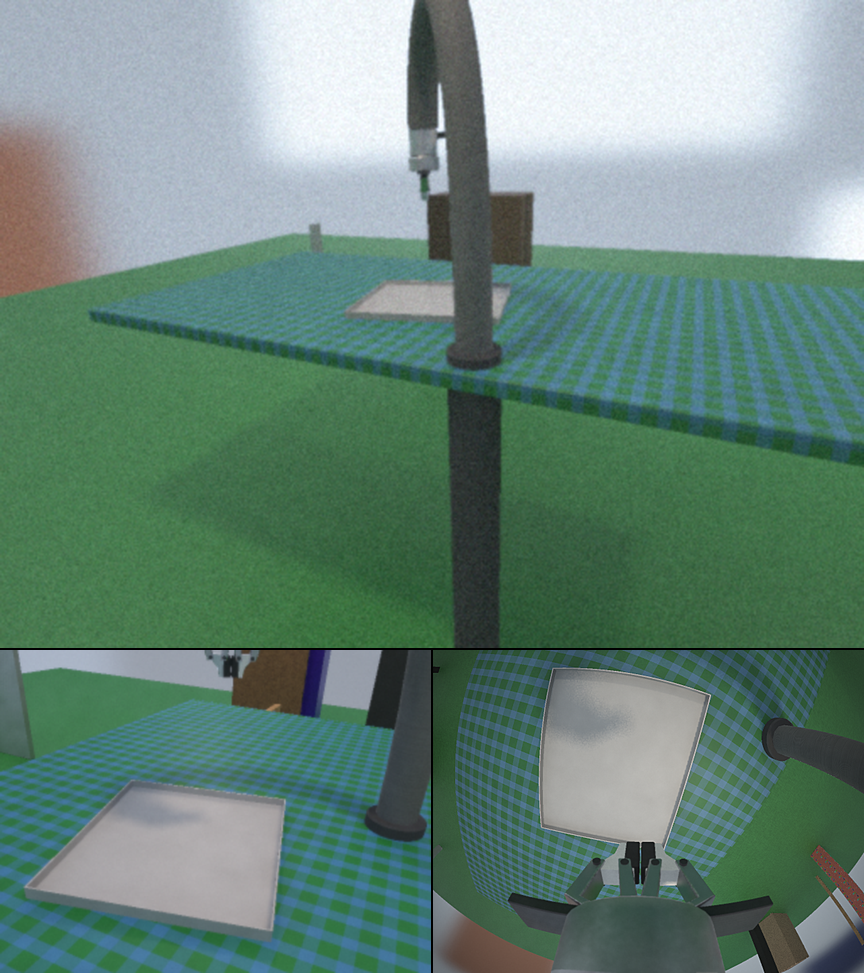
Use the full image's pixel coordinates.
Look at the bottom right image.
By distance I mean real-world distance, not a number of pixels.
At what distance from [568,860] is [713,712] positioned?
1.467ft

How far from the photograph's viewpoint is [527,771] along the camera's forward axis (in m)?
0.308

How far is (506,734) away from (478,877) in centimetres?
58.9

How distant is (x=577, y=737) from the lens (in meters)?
0.286

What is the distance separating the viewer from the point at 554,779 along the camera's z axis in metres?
0.318

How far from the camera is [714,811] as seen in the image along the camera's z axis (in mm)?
364

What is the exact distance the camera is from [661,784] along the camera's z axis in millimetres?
332

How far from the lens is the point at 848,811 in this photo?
122.1cm

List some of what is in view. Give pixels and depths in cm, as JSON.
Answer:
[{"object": "tray", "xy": [616, 753], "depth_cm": 30.3}]

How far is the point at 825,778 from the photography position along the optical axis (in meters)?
1.048

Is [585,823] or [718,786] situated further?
[585,823]

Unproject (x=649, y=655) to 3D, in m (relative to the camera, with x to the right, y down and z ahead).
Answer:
(0.001, -0.260, 0.228)

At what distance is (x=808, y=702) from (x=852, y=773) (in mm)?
272

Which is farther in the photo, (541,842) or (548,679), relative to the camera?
(541,842)

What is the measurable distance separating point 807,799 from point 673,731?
60.81 inches

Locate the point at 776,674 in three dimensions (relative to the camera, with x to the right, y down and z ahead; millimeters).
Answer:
(258, -275, 231)

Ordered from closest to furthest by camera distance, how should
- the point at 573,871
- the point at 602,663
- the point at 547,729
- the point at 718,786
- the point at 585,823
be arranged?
the point at 602,663 → the point at 547,729 → the point at 718,786 → the point at 585,823 → the point at 573,871

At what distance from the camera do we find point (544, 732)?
0.896ft
